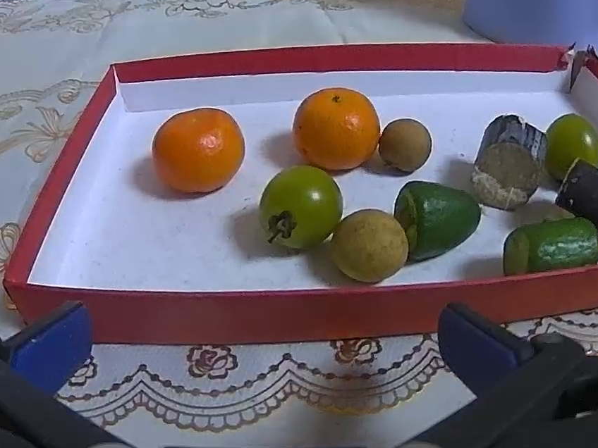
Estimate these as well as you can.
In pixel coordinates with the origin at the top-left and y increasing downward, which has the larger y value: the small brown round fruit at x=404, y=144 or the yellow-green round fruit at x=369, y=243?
the yellow-green round fruit
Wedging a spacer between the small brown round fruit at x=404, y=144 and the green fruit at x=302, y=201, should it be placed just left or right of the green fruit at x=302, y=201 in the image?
right
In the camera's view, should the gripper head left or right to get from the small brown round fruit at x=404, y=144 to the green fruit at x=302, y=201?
left
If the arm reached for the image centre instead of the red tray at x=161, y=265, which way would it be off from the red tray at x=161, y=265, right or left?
right
